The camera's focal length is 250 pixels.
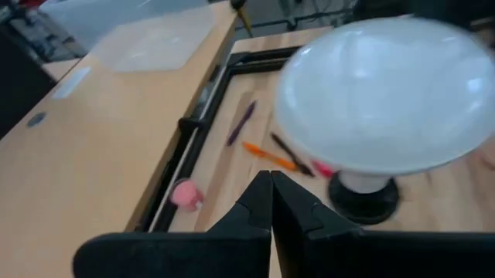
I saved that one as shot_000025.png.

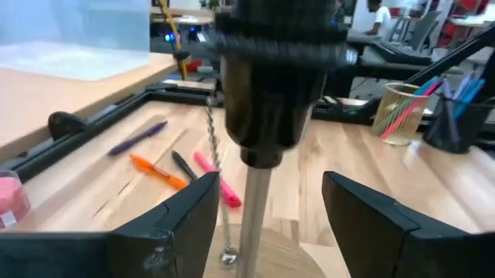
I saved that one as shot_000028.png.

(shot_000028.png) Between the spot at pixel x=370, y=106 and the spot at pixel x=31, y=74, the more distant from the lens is the spot at pixel x=31, y=74.
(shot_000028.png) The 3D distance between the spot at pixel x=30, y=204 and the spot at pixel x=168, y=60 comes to 743 mm.
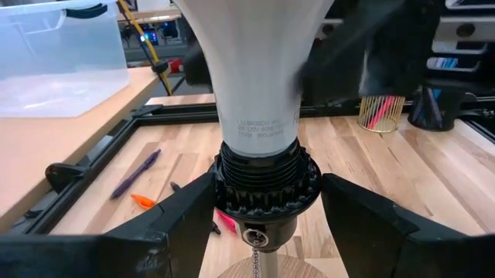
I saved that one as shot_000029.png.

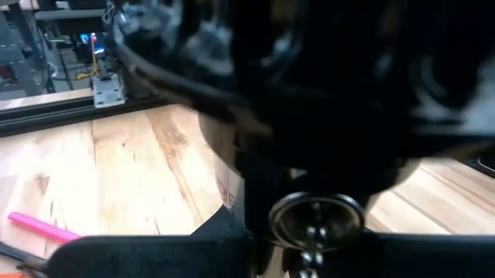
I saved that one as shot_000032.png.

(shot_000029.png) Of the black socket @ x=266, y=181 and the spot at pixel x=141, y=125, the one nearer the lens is the black socket @ x=266, y=181.
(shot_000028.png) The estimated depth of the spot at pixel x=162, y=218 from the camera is 65 mm.
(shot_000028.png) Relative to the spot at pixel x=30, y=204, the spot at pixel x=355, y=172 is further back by 92 mm.
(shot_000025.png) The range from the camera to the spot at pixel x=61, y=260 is 480 mm.
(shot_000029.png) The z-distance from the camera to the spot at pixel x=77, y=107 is 659 mm.
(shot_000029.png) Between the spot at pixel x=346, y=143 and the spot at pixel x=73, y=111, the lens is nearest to the spot at pixel x=346, y=143.
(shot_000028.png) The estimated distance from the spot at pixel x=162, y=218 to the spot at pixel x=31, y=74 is 876 mm.
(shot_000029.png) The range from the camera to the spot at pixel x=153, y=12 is 1946 mm.
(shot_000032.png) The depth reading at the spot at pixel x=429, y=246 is 35 mm.
